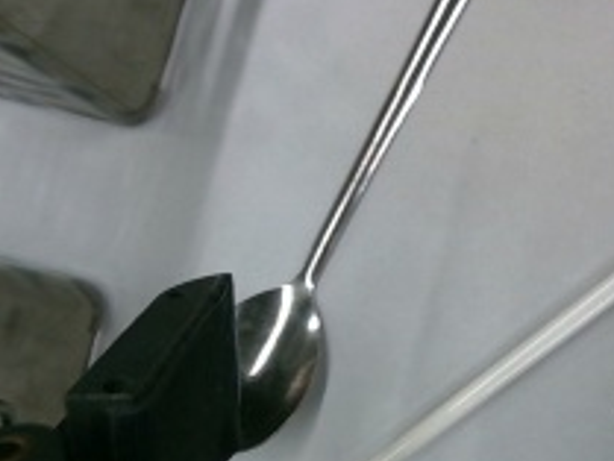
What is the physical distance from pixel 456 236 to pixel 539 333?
3.6cm

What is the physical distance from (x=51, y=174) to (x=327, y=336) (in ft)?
0.345

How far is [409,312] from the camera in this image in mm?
183

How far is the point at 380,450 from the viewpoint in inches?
7.03

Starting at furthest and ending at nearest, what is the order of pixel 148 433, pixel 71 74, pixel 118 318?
pixel 118 318 > pixel 71 74 > pixel 148 433

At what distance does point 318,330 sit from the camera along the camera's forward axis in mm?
187

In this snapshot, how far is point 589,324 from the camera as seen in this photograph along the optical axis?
0.170m

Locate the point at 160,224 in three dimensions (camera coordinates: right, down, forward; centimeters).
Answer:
(-4.5, -0.1, 20.6)

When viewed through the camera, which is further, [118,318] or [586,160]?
[118,318]

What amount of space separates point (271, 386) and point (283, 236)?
47 millimetres

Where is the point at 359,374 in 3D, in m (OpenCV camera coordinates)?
(0.016, 0.042, 0.184)

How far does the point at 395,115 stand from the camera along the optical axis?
193mm

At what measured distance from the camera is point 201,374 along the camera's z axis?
8.4 centimetres

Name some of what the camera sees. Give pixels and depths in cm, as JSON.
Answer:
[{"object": "spoon", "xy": [280, 350], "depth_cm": 17.8}, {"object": "white chopstick", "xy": [527, 350], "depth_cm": 17.3}]

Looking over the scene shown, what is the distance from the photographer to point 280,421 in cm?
17.0

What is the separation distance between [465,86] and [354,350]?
8.5 cm

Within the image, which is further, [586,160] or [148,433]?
[586,160]

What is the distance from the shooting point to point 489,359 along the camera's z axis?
0.575ft
